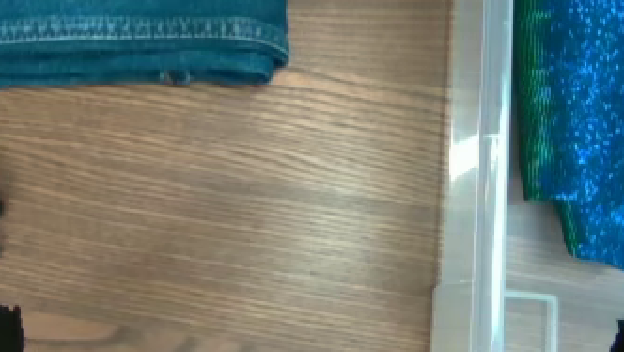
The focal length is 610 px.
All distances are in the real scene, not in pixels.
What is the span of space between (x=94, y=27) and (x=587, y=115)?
26.1 centimetres

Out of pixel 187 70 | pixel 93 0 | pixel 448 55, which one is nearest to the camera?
pixel 93 0

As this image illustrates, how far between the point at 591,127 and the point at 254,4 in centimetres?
19.1

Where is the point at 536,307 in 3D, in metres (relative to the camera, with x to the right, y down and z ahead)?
(0.129, 0.075, 0.356)

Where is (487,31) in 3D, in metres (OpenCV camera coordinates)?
(0.072, -0.059, 0.244)

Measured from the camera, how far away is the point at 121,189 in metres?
0.354

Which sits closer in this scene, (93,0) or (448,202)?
(93,0)

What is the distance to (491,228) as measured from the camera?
0.230m

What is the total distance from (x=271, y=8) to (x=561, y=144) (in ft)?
0.561

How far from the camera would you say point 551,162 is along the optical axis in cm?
32.7

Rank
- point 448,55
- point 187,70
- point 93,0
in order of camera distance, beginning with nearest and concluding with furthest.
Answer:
point 93,0, point 187,70, point 448,55

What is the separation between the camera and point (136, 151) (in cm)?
35.7

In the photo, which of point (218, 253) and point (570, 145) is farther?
point (218, 253)

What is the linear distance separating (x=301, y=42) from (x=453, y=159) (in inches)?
4.57

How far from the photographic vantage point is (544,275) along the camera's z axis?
1.176 ft

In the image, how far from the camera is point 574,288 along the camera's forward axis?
359mm

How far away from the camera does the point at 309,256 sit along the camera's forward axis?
35.6 centimetres

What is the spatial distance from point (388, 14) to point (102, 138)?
7.42 inches

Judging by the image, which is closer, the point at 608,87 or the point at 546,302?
the point at 608,87

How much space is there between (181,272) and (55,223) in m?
0.077

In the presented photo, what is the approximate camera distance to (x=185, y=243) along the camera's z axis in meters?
0.352

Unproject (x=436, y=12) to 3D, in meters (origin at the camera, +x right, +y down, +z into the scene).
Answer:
(0.079, -0.103, 0.377)

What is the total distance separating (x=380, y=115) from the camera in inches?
14.47
